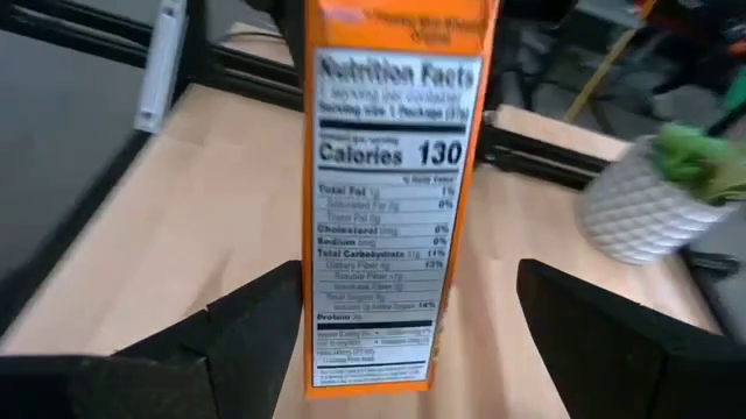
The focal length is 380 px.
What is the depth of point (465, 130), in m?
0.09
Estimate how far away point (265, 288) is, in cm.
8.3
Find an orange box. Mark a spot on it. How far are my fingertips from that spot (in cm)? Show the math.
Where the fingertips would meet: pixel (417, 275), depth: about 10.9 cm
Orange box: pixel (398, 51), depth: about 7.6 cm
Forward = object depth - fingertip depth = 7.6 - 10.9 = -3.3 cm
Right of the fingertips: about -0.7 cm
Down from the fingertips: about -5.1 cm
Total distance = sqrt(forward^2 + right^2 + down^2) = sqrt((-3.3)^2 + (-0.7)^2 + (-5.1)^2) = 6.1 cm
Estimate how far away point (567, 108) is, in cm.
235.7
